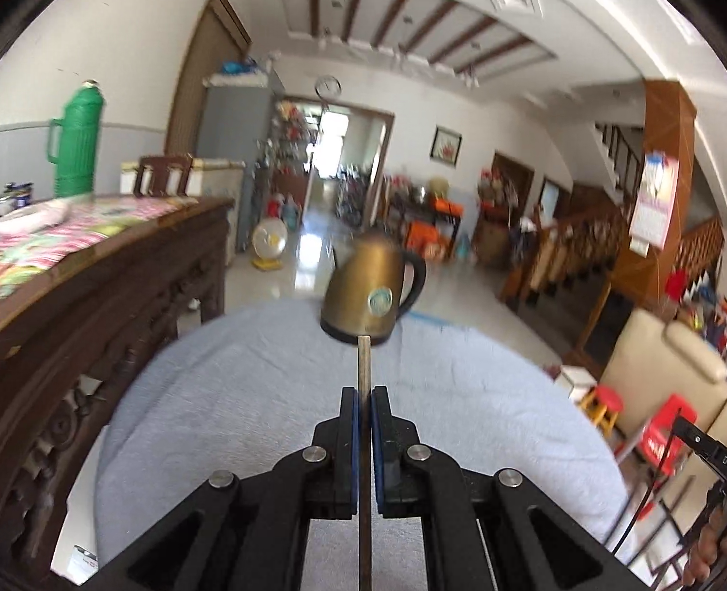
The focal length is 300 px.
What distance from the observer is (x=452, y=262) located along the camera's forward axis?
4.39 meters

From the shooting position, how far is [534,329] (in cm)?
263.1

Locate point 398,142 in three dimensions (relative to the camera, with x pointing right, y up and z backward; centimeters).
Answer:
(54.4, 240.2, -421.0)

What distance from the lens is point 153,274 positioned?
408 millimetres

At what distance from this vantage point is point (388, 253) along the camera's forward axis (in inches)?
22.42

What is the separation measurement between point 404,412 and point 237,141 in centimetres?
280.9

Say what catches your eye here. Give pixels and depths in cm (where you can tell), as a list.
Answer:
- dark carved wooden sideboard (94,297)
- green thermos (74,142)
- pale wooden chopstick (365,365)
- grey cloth (263,374): 45.0 cm
- gold electric kettle (374,302): 57.0 cm

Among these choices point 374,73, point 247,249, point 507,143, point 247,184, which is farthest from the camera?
point 507,143

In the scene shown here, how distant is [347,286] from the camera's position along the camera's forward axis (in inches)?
22.37

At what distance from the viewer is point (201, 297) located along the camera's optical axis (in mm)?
722

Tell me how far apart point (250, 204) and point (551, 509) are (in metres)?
3.00

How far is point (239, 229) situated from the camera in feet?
8.50

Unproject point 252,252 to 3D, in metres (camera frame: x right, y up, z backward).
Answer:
(-1.101, 0.440, -2.815)

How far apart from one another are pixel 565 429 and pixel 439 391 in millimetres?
294

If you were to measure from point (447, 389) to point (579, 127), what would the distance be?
17.387ft

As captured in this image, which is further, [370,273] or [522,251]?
[522,251]

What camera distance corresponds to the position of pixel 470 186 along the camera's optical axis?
4.58 metres

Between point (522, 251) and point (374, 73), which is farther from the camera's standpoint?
point (374, 73)
